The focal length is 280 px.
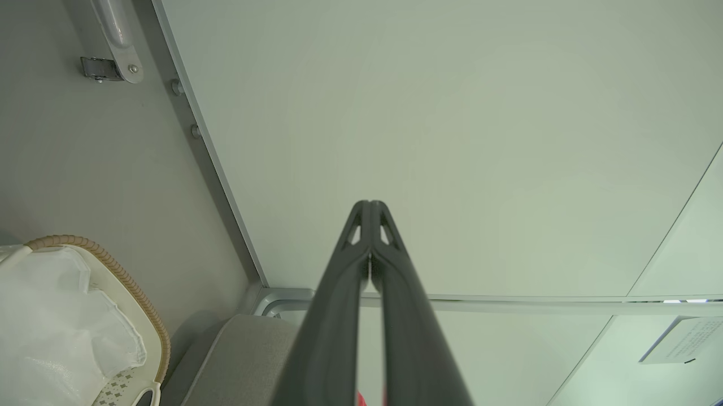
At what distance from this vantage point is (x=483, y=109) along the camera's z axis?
55.0 cm

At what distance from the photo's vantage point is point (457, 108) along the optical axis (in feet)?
1.827

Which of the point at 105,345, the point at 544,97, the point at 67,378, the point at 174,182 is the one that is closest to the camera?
the point at 67,378

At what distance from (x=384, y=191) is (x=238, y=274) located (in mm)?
588

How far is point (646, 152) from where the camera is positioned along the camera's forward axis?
542 mm

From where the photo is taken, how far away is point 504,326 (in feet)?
2.959

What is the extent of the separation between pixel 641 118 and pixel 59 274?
38.56 inches

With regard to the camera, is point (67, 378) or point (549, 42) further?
point (549, 42)

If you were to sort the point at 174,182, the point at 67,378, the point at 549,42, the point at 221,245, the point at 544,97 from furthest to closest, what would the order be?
the point at 221,245 > the point at 174,182 > the point at 544,97 > the point at 549,42 > the point at 67,378

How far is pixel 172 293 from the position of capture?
0.631 metres

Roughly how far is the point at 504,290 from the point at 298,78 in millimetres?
826

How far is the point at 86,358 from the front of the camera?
0.383 m

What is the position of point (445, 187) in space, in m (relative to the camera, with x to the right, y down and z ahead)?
(0.199, -0.011, 0.662)

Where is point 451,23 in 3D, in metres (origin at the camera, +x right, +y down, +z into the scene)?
(0.156, -0.297, 0.479)

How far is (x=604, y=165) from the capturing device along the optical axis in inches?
22.47

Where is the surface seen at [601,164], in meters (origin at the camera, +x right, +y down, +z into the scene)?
(0.509, -0.058, 0.572)

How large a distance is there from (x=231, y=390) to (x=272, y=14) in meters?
0.725

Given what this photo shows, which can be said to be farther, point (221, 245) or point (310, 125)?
point (221, 245)

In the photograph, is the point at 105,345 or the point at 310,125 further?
the point at 310,125

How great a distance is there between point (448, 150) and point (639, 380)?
1296 mm

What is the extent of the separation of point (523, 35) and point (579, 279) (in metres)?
0.692

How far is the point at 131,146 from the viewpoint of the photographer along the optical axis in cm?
53.4

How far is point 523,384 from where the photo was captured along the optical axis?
1105 mm
